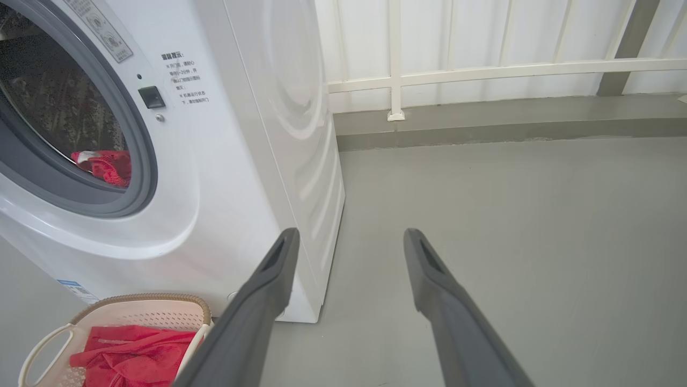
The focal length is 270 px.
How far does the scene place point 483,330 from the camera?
2.41 inches

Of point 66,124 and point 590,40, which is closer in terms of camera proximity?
point 66,124

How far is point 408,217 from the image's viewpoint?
0.726 m

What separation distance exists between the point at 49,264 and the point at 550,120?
4.738 feet

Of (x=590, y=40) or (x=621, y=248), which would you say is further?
(x=590, y=40)

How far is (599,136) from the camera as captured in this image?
88.8cm

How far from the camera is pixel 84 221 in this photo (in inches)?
16.81

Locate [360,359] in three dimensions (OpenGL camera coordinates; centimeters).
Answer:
(3.3, -29.3, -45.5)

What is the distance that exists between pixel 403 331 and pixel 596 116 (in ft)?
3.342

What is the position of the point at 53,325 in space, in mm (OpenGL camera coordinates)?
(-707, -328, -601)

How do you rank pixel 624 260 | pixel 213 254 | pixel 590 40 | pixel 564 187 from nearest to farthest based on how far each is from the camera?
pixel 213 254
pixel 624 260
pixel 564 187
pixel 590 40

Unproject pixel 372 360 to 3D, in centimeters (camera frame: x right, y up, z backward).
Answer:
(5.2, -29.2, -45.2)

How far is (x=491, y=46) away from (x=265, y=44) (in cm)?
97.0

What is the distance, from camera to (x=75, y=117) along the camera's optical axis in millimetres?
423

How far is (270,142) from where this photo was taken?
0.325 meters

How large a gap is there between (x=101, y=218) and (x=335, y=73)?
0.896 meters

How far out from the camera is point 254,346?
62 mm

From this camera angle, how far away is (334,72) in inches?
41.32

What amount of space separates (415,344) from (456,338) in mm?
474

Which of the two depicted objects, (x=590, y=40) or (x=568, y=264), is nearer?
(x=568, y=264)

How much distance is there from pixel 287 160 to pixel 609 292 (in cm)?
63.5

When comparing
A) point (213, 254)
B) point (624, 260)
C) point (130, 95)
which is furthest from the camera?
point (624, 260)

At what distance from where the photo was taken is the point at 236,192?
1.028 feet
